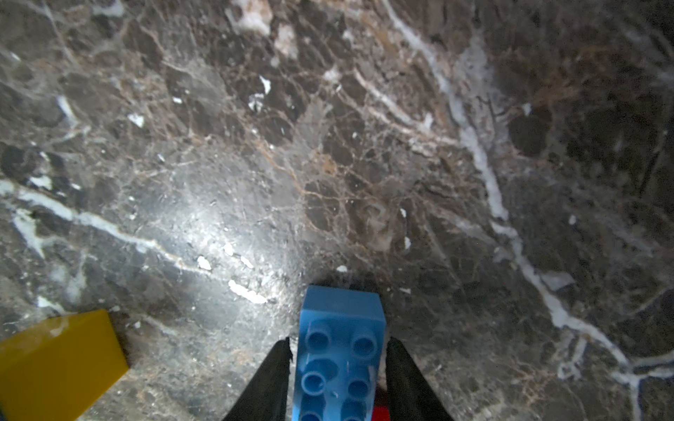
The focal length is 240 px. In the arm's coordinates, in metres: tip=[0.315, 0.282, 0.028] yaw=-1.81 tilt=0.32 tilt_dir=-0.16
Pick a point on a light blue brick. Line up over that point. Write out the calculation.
Light blue brick: pixel (342, 322)
Where the gripper would land: (335, 351)
Offset right in the image ≈ 0.002 m
Offset up in the image ≈ 0.016 m
Image right, in the arm's axes = (cos(yaw), sin(yaw)) = (cos(-1.81), sin(-1.81)) = (-0.237, -0.972)
Image up, in the arm's axes = (-sin(yaw), cos(yaw)) = (0.972, -0.237)
Move = offset right × image right + offset up × image up = 0.002 × (-0.237, -0.972) + 0.016 × (0.972, -0.237) = (0.015, -0.006) m
Target = tip + move = (0.315, 0.282) + (0.015, -0.006) = (0.330, 0.276) m
Distance to move = √(0.015² + (-0.006)²) = 0.016 m
Lined up already (within 0.02 m)? 0.016 < 0.02, so yes
